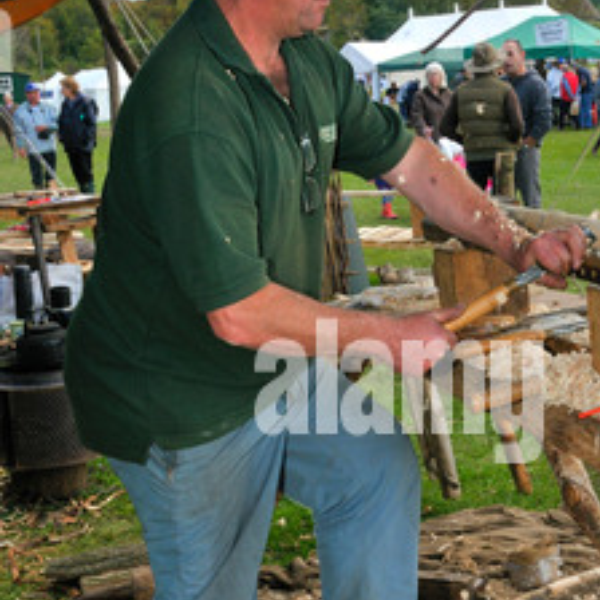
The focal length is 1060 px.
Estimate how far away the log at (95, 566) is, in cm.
404.7
